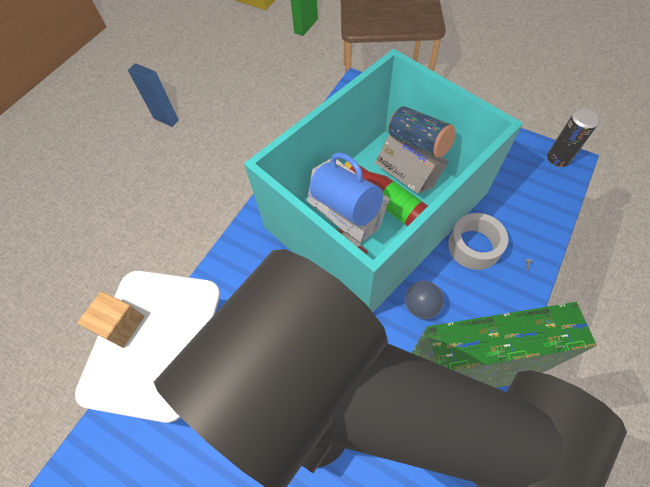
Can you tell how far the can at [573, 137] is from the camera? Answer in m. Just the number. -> 0.893
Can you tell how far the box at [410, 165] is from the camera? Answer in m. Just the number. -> 0.894
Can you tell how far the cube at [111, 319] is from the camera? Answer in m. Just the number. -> 0.564
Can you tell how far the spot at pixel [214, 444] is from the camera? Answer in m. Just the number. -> 0.203
